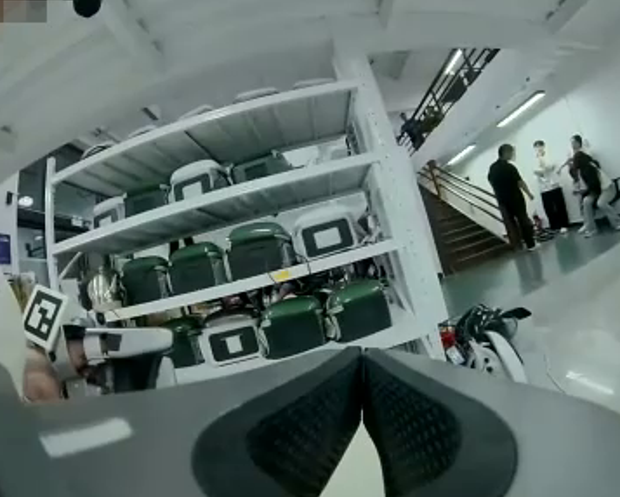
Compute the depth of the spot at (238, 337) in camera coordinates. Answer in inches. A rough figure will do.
~52 in
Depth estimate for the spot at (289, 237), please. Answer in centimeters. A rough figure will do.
~131 cm
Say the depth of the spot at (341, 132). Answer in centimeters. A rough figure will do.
~175 cm
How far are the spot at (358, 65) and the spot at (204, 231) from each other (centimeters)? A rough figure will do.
~163 cm
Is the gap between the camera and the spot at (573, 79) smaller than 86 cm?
No
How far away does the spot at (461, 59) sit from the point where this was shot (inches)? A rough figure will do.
~140 in
